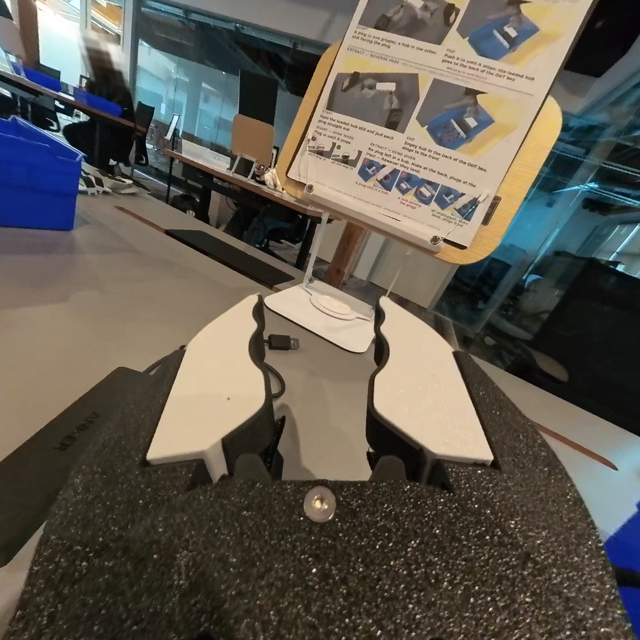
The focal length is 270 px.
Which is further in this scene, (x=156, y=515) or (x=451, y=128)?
(x=451, y=128)

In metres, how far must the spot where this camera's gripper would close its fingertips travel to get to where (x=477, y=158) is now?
0.359

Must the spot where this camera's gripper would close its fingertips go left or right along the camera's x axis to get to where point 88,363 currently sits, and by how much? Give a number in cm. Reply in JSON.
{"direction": "left", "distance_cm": 17.0}

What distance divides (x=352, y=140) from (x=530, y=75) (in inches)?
9.04

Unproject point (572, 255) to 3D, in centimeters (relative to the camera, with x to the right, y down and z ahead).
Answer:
(310.7, -79.5, 330.9)

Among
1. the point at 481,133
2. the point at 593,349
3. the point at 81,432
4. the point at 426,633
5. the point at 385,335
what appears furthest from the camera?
the point at 593,349

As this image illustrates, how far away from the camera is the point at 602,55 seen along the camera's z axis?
7.647 ft

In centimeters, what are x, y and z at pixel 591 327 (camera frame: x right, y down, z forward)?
(85.1, 2.5, 84.2)

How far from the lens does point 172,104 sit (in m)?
4.343

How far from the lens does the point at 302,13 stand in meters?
3.240

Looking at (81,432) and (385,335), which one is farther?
(81,432)

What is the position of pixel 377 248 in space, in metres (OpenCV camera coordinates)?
(0.787, -0.978, 3.656)

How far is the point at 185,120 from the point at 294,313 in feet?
18.140

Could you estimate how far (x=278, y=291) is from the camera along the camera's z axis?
18.36 inches

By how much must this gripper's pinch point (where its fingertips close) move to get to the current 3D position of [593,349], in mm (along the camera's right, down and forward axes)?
(854, 101, 695)

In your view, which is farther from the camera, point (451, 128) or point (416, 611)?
point (451, 128)

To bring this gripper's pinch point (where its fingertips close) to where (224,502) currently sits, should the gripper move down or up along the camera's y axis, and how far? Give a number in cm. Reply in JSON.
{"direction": "down", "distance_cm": 4.3}

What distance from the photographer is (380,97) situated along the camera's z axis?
0.376 meters

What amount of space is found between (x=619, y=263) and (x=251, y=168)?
481.8cm

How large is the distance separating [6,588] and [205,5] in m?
5.756

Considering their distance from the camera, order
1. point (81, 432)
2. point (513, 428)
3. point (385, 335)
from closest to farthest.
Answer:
1. point (513, 428)
2. point (385, 335)
3. point (81, 432)

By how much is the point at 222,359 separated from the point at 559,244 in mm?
4661

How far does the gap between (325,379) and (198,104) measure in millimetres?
5542

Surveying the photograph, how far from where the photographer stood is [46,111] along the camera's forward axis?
2.874m

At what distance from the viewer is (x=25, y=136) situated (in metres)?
0.401

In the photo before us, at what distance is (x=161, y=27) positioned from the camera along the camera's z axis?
402.5cm

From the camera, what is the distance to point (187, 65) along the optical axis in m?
4.066
